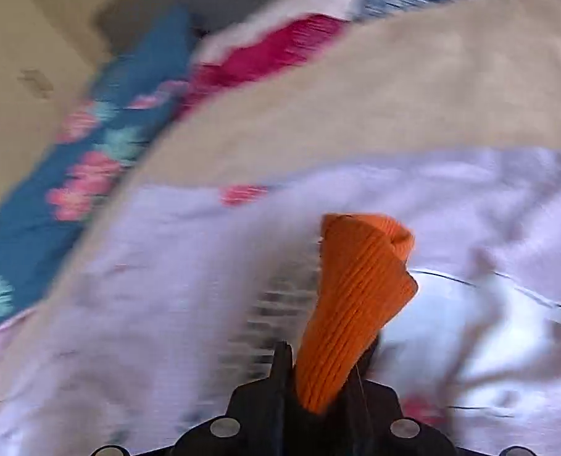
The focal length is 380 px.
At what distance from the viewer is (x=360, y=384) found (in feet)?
0.297

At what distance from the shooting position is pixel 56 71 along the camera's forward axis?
2.182m

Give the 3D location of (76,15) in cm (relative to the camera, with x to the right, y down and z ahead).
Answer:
(-137.7, -143.0, 196.5)

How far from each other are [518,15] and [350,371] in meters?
0.482

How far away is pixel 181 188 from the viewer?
0.429m

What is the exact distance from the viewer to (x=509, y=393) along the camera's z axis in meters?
0.117

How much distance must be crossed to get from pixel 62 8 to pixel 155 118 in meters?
1.954

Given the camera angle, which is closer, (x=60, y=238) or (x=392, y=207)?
(x=392, y=207)

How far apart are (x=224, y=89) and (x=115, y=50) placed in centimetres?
115.8

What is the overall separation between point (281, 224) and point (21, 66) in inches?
108.09

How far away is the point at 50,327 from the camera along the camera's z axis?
1.596ft

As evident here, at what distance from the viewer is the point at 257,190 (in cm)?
32.0

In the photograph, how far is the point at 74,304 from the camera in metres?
0.477

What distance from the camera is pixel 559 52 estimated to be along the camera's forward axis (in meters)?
0.253

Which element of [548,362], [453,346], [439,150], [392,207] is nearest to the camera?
[548,362]

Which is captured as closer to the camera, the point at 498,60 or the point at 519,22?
the point at 498,60

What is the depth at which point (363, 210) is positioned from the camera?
0.238m

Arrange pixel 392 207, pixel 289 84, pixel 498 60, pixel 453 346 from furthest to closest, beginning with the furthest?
pixel 289 84
pixel 498 60
pixel 392 207
pixel 453 346

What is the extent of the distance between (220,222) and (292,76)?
404 mm

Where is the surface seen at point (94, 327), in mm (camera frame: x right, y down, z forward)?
(-221, 111, 396)

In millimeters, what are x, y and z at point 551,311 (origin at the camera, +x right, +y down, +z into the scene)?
(114, 33, 127)

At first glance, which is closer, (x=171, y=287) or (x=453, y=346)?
(x=453, y=346)

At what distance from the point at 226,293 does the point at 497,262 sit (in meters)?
0.184
